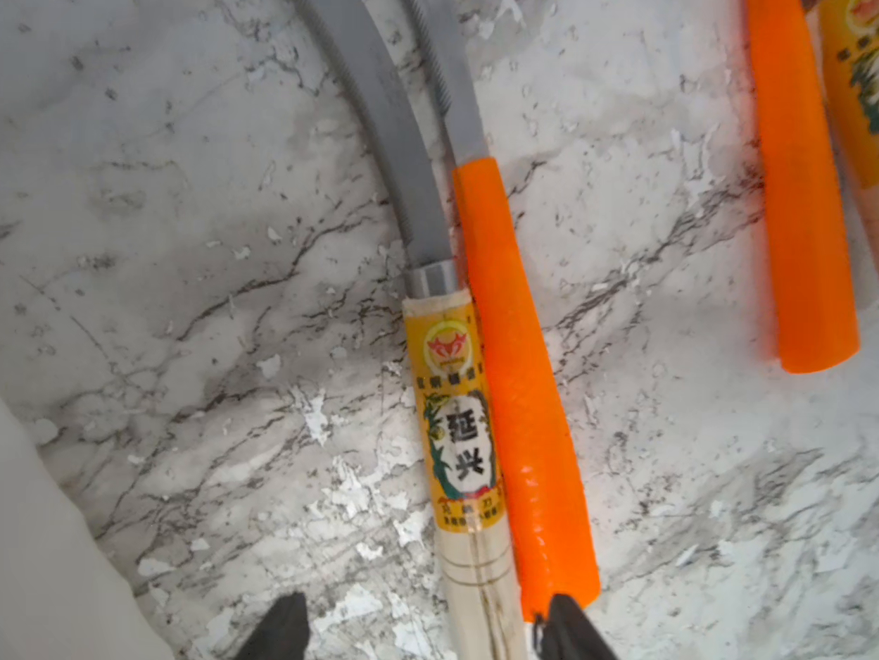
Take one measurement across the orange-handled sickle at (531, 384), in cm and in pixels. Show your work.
Actual size ≈ 2.0 cm
Edge pixels: (492, 391), (555, 381)
Size in the image = √((555 − 492)² + (391 − 381)²) = 64 px
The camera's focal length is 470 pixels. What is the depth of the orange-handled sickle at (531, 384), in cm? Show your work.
Distance from the camera = focal length × actual size / size in the image = 470 × 2.0 / 64 = 14.7 cm
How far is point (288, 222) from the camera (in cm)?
13.8
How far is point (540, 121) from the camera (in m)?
0.155
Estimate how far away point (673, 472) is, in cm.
19.5
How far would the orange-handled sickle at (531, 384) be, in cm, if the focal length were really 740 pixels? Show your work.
Distance from the camera = focal length × actual size / size in the image = 740 × 2.0 / 64 = 23.1 cm
